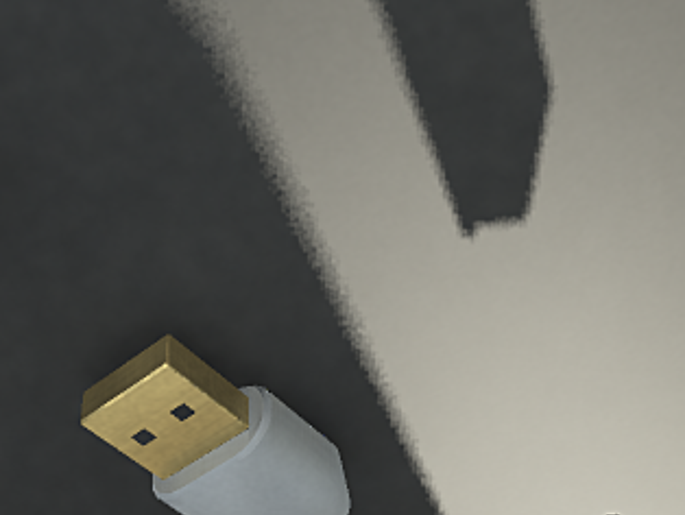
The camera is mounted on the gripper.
Operator: Let me check the distance from the USB stick at (221, 450) to the surface at (136, 310). Use cm. Use a full sentence.
Robot: In the real scene, the USB stick at (221, 450) and the surface at (136, 310) are separated by 1.6 cm, point to point.
Operator: How far is it from the surface at (212, 156) over to the surface at (559, 147) in cm? Use a full sentence.
Robot: Between the surface at (212, 156) and the surface at (559, 147), the distance is 3.1 cm.
Operator: What's the distance from my viewpoint to the surface at (212, 156) in cm? Tell me briefly.
Robot: The depth of the surface at (212, 156) is 9.2 cm.
Operator: Depth to the surface at (306, 465), please. Use cm. Tell me briefly.
Robot: The surface at (306, 465) is at a depth of 10.6 cm.
Operator: I want to know how far the USB stick at (221, 450) is from the camera. Use cm. Tell me briefly.
Robot: The depth of the USB stick at (221, 450) is 10.4 cm.
Operator: What's the camera depth reading for the surface at (136, 310) in cm? Use a full sentence.
Robot: The surface at (136, 310) lies at roughly 10.2 cm from the camera.
Operator: What depth would a depth sensor at the camera report for the surface at (559, 147) in cm? Use a full sentence.
Robot: Looking through the camera, the surface at (559, 147) is about 9.5 cm away.
